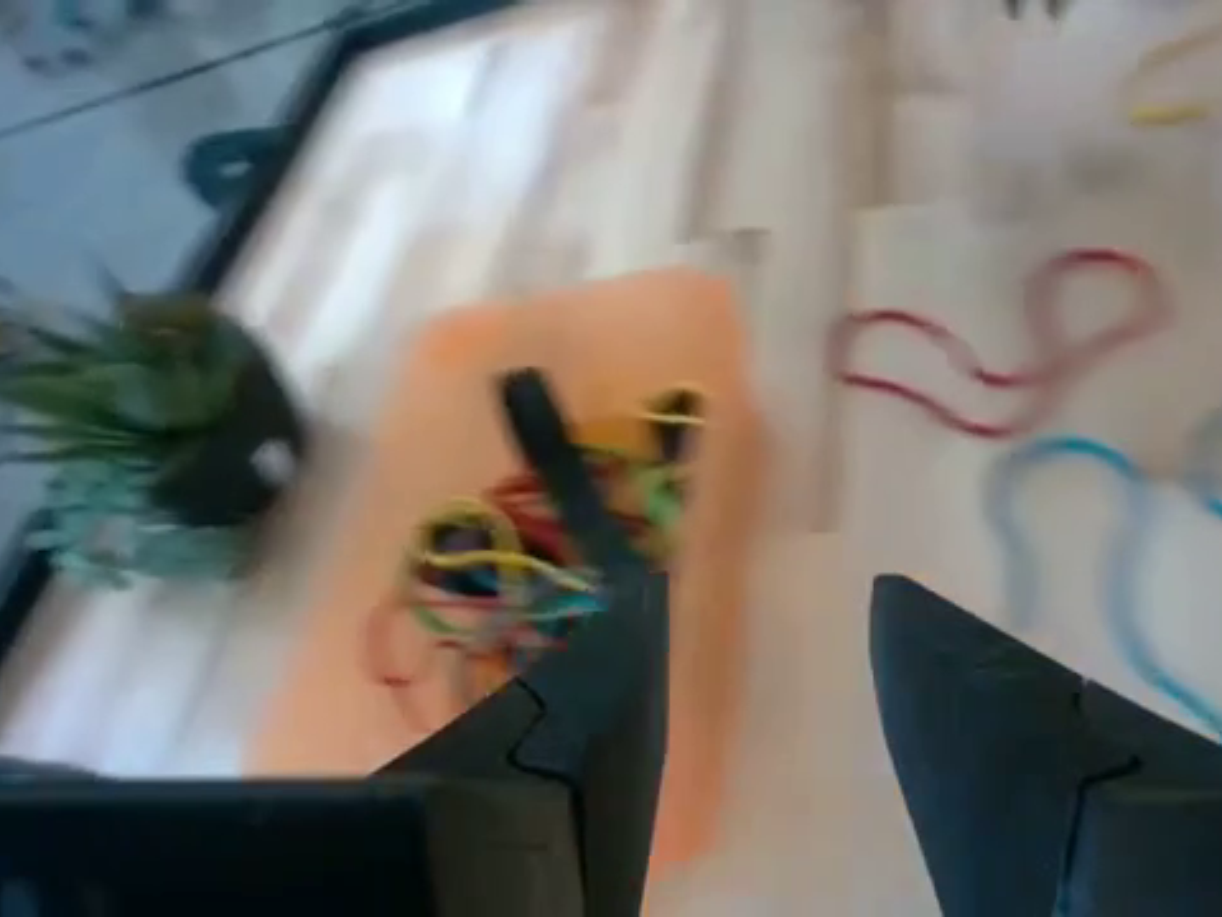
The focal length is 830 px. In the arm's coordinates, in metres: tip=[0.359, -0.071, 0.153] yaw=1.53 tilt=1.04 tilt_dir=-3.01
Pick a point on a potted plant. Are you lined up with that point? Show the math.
Potted plant: at (143, 393)
Spot straight below the gripper: (890, 862)
Gap right in the picture: about -0.247 m
Gap up in the picture: about 0.158 m
Picture right, in the arm's axes = (cos(yaw), sin(yaw)) = (cos(1.53), sin(1.53)) = (0.041, 0.999)
Picture up, in the arm's axes = (-sin(yaw), cos(yaw)) = (-0.999, 0.041)
Move = gap right * picture right + gap up * picture up = -0.247 * (0.041, 0.999) + 0.158 * (-0.999, 0.041) = (-0.168, -0.240) m
Target = tip + move = (0.359, -0.071) + (-0.168, -0.240) = (0.191, -0.311) m
Distance to move = sqrt((-0.168)^2 + (-0.240)^2) = 0.293 m
Lined up (within 0.02 m)? 0.293 >= 0.02, so no
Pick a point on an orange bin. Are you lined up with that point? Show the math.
Orange bin: at (635, 334)
Spot straight below the gripper: (890, 862)
Gap right in the picture: about -0.063 m
Gap up in the picture: about 0.171 m
Picture right, in the arm's axes = (cos(yaw), sin(yaw)) = (cos(1.53), sin(1.53)) = (0.041, 0.999)
Picture up, in the arm's axes = (-sin(yaw), cos(yaw)) = (-0.999, 0.041)
Move = gap right * picture right + gap up * picture up = -0.063 * (0.041, 0.999) + 0.171 * (-0.999, 0.041) = (-0.173, -0.056) m
Target = tip + move = (0.359, -0.071) + (-0.173, -0.056) = (0.186, -0.127) m
Distance to move = sqrt((-0.173)^2 + (-0.056)^2) = 0.182 m
Lined up (within 0.02 m)? 0.182 >= 0.02, so no
